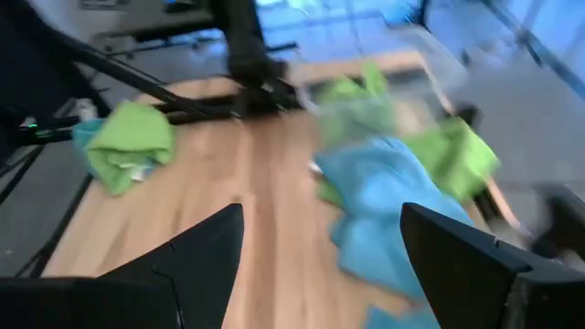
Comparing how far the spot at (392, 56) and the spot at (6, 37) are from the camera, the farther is the spot at (6, 37).
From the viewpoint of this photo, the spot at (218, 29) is 1004 millimetres away.
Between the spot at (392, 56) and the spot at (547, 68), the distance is 1899 millimetres.
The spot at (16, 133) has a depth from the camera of 720 millimetres.
